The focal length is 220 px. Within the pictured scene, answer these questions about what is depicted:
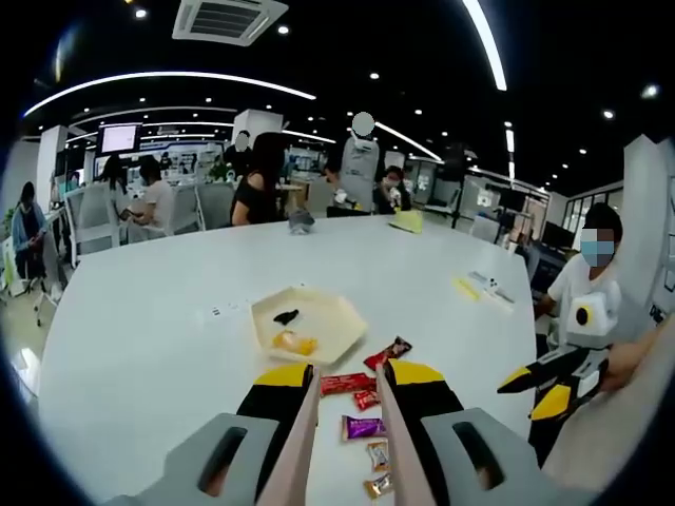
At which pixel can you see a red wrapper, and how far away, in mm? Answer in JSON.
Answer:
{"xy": [347, 384], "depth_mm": 288}

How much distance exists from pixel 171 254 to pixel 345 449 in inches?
28.97

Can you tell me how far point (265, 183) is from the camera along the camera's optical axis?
3.558 feet

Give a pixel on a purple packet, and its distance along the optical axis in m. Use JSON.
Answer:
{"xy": [362, 427], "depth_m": 0.218}

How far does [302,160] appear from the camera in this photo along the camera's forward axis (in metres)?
5.059

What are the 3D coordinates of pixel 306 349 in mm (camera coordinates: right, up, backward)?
(-59, -142, -329)

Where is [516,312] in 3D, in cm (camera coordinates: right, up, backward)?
(56.2, -17.4, -55.5)

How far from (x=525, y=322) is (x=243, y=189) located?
1.338m

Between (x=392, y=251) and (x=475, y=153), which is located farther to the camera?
(x=475, y=153)

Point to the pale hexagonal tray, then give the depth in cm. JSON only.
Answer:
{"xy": [329, 308], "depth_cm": 46.5}

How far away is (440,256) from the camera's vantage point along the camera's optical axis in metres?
0.961

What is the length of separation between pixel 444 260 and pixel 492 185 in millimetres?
5316

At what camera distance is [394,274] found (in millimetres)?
706

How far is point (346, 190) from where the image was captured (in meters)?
1.597

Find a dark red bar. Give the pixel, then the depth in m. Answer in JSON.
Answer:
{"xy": [388, 352], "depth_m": 0.361}

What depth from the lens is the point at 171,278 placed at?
46.1 centimetres

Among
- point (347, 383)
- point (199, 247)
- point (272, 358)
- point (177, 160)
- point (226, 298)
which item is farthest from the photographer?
point (177, 160)

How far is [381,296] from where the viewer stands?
563 millimetres

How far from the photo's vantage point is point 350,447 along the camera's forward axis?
20.1 centimetres

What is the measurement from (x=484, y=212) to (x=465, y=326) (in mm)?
5518

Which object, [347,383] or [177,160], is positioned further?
[177,160]

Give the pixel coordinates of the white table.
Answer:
(158, 348)
